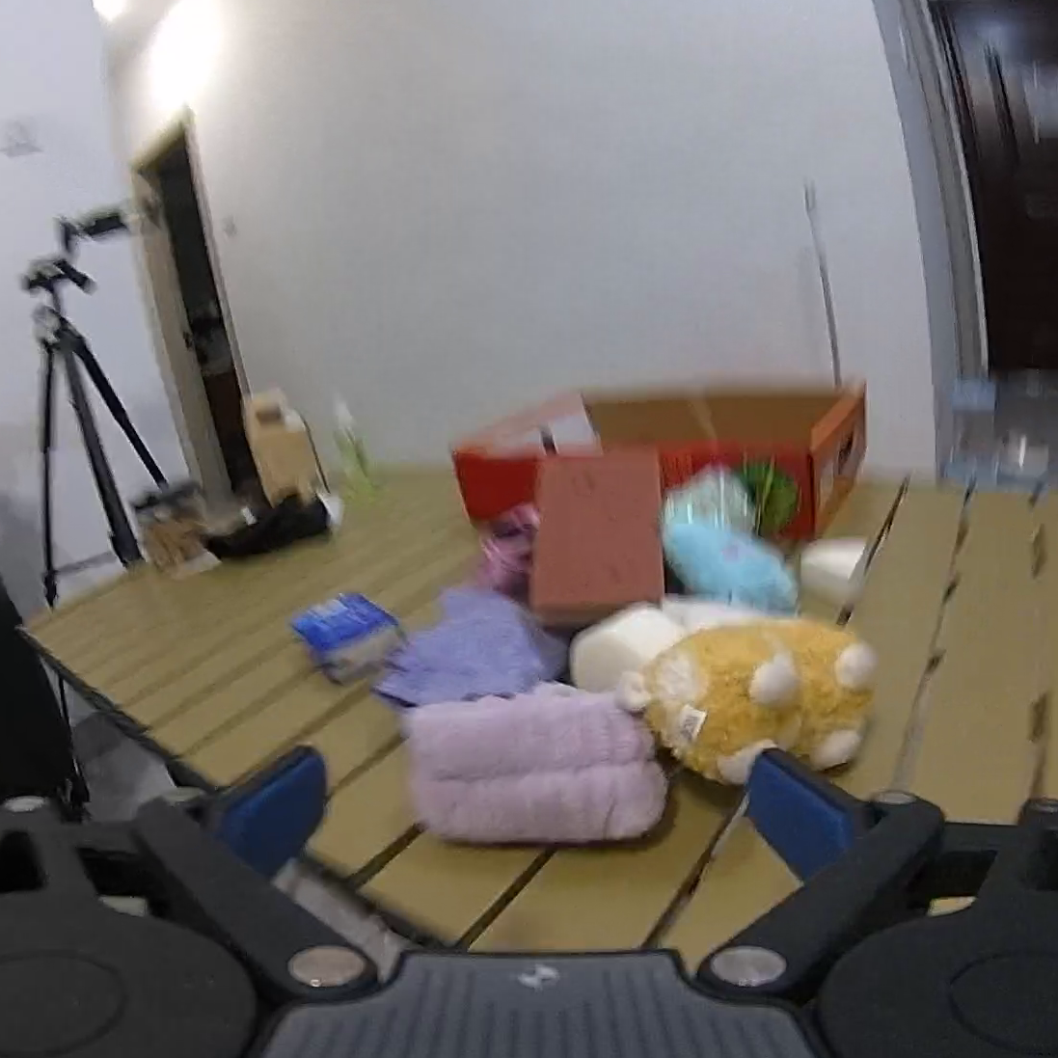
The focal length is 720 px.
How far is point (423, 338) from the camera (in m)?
2.33
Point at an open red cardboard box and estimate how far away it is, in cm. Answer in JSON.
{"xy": [834, 461], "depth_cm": 51.6}
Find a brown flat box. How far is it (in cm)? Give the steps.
Location: (598, 538)
Edge pixels: (533, 542), (659, 538)
Size in pixels = sqrt((659 - 533)**2 + (542 - 538)**2) = 126 px
Real size ~ 7.0 cm
Depth = focal length * real size / size in pixels = 720 * 7.0 / 126 = 40.0 cm
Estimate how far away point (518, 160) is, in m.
1.81
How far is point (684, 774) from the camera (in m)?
0.29
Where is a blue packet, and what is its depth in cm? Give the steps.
Location: (347, 630)
Edge pixels: (312, 659), (387, 612)
Size in pixels = sqrt((387 - 312)**2 + (659 - 612)**2) = 89 px
Real size ~ 5.6 cm
Depth = focal length * real size / size in pixels = 720 * 5.6 / 89 = 45.3 cm
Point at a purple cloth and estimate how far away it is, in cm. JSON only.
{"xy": [473, 654], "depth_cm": 36.5}
